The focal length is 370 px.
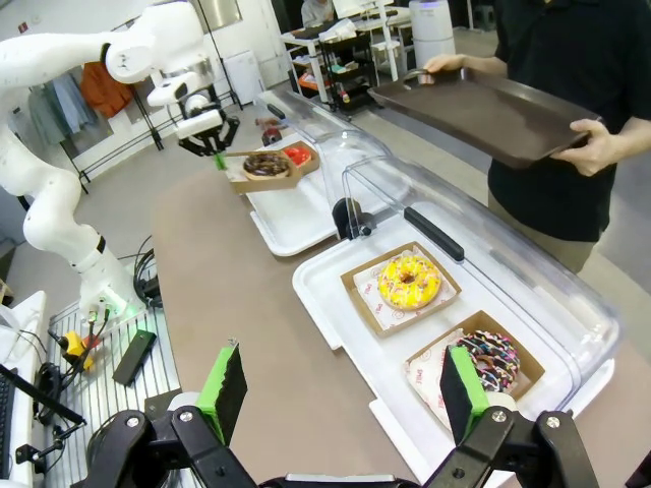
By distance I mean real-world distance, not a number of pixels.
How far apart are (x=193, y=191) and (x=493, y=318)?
32.29 inches

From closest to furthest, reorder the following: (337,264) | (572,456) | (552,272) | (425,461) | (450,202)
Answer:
1. (572,456)
2. (552,272)
3. (425,461)
4. (450,202)
5. (337,264)

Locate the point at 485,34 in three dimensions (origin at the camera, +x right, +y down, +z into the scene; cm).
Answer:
(229.3, -315.0, 433.8)

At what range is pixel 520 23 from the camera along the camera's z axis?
0.472 meters

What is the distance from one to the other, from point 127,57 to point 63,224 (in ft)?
1.384

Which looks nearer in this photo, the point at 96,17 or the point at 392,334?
the point at 392,334

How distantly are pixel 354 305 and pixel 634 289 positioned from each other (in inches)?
62.65

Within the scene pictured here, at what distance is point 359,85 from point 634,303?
2814 mm

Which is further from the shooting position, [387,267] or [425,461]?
[387,267]

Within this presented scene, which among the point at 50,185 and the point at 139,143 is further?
the point at 139,143

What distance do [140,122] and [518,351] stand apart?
162.15 inches

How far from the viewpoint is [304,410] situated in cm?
47.8

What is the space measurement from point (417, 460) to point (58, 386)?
86.1 cm

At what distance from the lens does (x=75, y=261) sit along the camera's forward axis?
0.774 metres

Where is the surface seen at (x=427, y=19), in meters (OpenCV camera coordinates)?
(0.903, -2.081, 2.768)

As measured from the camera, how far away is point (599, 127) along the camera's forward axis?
384 millimetres

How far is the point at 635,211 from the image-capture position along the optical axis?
5.280ft

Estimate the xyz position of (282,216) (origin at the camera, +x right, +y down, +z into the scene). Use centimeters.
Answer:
(-9.5, -7.7, 78.1)

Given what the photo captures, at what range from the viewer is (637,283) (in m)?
1.321

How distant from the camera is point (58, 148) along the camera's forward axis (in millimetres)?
3059

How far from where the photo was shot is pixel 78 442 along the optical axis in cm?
63.9

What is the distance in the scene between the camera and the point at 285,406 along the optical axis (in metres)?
0.487

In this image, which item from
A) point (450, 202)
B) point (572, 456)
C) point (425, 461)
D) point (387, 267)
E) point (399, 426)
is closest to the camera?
point (572, 456)
